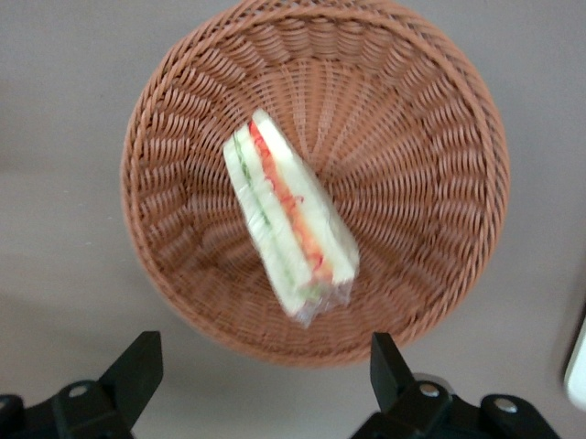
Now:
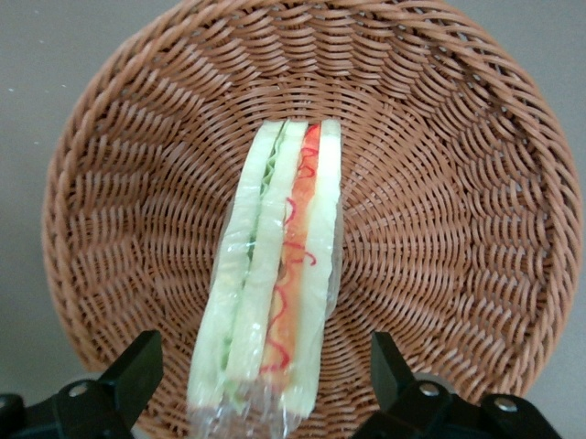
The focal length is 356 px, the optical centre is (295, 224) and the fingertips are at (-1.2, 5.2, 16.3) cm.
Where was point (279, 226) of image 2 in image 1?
[272, 195]
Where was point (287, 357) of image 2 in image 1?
[320, 256]
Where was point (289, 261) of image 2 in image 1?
[289, 209]
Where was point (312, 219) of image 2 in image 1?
[285, 176]
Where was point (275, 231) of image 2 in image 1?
[272, 200]
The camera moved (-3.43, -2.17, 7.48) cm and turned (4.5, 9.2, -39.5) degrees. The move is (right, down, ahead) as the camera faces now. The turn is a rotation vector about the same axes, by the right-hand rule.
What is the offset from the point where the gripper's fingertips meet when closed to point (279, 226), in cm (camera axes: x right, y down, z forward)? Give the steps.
In image 1: (272, 195)
Lens distortion: small
Without the rotation = (272, 195) rotated by (-4.5, -9.2, 39.5) degrees = (233, 193)
Shift in x = 233 - 279 = -46 px
Pixels from centre = 233 - 295 = -62 px
Depth = (focal length * move right - pixels from centre * move ahead) / shift = (356 * (-3.43) - (-62) * 7.48) / (-46) = (-1221.08 - (-463.76)) / (-46) = -757.32 / (-46) = 16.5 cm
Right of the camera = (x - centre x) * depth / focal length = (279 - 295) * 16.5 / 356 = -0.7 cm
Down from the camera = (y - centre y) * depth / focal length = (226 - 224) * 16.5 / 356 = 0.1 cm
From the fingertips = (right, down, depth) - fingertips = (-0.7, 0.1, 16.5) - (-1.2, 5.2, 16.3) = (0.5, -5.1, 0.2) cm
Is that point where the fingertips would close? no
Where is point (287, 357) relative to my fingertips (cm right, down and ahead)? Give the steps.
In image 1: (320, 256)
Lens distortion: small
Without the rotation = (320, 256) rotated by (-4.5, -9.2, 39.5) degrees = (231, 272)
Shift in y = 272 - 357 = -85 px
Pixels from centre = 272 - 224 = 48 px
Depth = (focal length * move down - pixels from centre * move ahead) / shift = (356 * (-2.17) - 48 * 7.48) / (-85) = (-772.52 - 359.04) / (-85) = -1131.56 / (-85) = 13.3 cm
Right of the camera = (x - centre x) * depth / focal length = (287 - 295) * 13.3 / 356 = -0.3 cm
Down from the camera = (y - centre y) * depth / focal length = (357 - 224) * 13.3 / 356 = 5.0 cm
From the fingertips = (right, down, depth) - fingertips = (-0.3, 5.0, 13.3) - (-1.2, 5.2, 16.3) = (0.9, -0.2, -3.0) cm
Is that point where the fingertips would close? maybe
